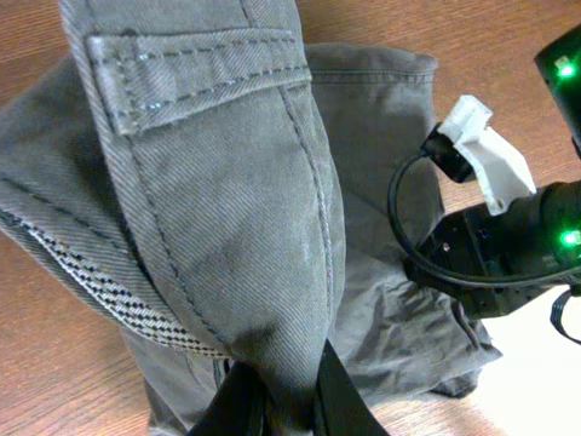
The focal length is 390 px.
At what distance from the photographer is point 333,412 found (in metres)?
0.060

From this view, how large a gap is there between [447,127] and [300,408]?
0.238m

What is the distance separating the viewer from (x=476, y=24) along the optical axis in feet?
1.136

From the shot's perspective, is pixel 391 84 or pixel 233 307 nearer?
pixel 233 307

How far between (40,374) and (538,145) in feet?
1.513

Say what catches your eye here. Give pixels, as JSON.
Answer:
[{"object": "grey trousers", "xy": [207, 206]}]

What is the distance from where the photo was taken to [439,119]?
342 millimetres

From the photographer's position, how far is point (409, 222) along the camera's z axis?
13.10 inches

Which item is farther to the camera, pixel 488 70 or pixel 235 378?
pixel 488 70

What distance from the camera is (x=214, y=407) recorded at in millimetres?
62

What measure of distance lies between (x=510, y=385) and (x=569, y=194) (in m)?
0.232

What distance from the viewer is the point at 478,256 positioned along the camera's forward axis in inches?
9.48

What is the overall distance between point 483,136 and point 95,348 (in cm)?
32.4

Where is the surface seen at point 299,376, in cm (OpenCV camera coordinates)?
(0.2, 3.1, 7.7)

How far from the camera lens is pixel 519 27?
35.3 cm

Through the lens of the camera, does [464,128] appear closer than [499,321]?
Yes

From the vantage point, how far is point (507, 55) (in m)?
0.352

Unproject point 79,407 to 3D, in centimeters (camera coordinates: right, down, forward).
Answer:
(-16.3, 14.6, 30.0)
